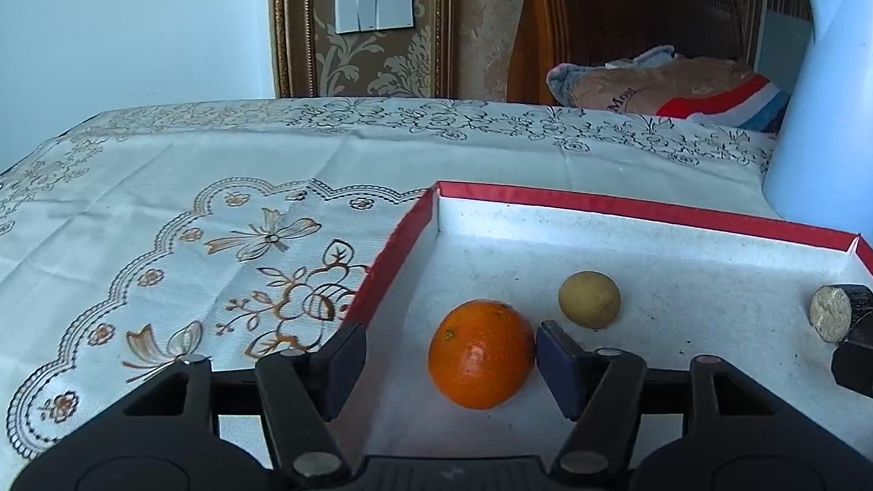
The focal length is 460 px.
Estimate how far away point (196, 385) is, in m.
0.080
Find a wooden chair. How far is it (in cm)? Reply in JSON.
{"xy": [626, 0], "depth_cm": 125.1}
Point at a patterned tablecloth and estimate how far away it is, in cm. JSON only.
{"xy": [153, 243], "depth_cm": 26.7}
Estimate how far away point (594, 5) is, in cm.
115.0
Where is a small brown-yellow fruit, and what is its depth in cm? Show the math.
Position in the image: (590, 300)
Edge pixels: (577, 325), (602, 274)
Apparent span = √((602 - 577)² + (325 - 274)²) = 57 px
True span ≈ 2.8 cm
Distance = focal length · true span / apparent span = 460 · 2.8 / 57 = 22.6 cm
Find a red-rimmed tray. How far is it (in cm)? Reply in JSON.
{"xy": [638, 209], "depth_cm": 26.3}
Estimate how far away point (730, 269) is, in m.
0.253
